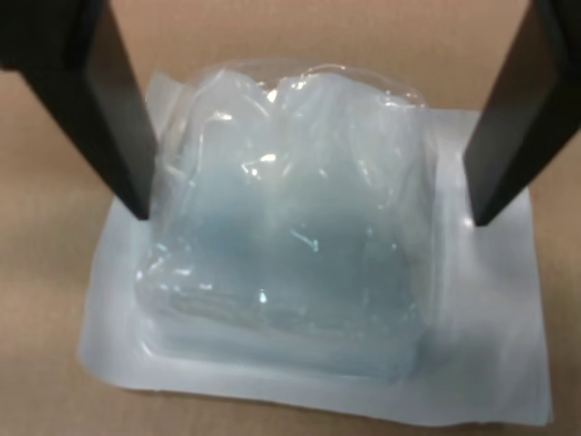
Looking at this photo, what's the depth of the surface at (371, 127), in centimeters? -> 10.4 centimeters
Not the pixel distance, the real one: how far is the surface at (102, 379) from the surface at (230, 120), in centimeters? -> 5.4 centimeters
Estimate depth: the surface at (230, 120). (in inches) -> 4.0 inches
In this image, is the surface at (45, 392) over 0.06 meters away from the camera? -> Yes
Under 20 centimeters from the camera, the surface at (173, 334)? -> Yes
